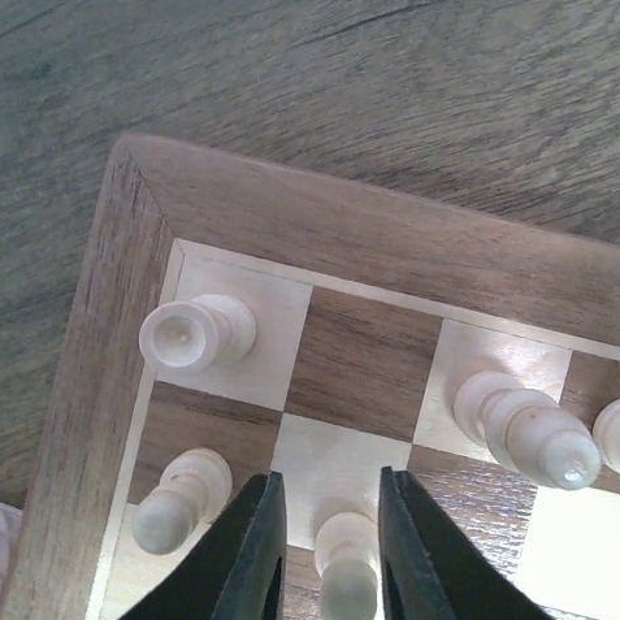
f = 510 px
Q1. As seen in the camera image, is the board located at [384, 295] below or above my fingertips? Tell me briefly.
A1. In the camera image, the board located at [384, 295] is above the fingertips.

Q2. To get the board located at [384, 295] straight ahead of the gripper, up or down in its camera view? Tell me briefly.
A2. Needs to go up.

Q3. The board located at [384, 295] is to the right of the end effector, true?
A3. Yes.

